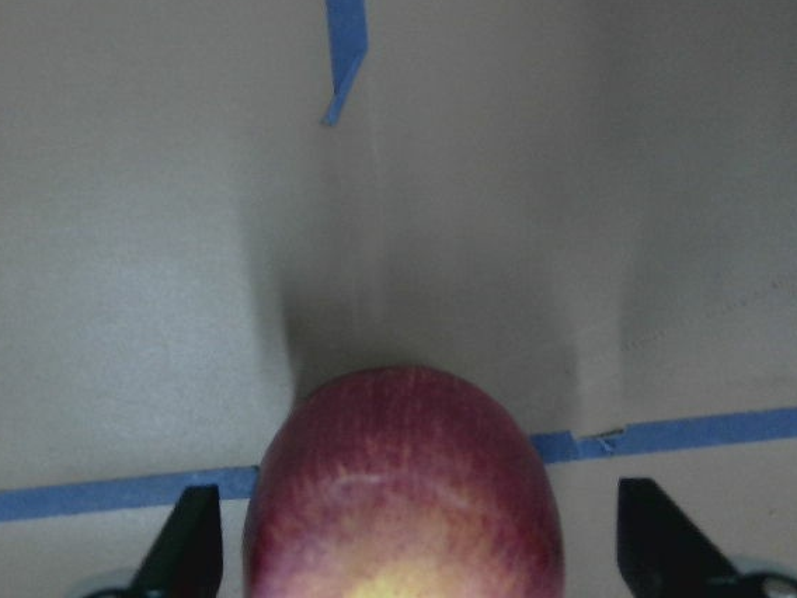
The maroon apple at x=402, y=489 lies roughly 32 millimeters from the fingertips.
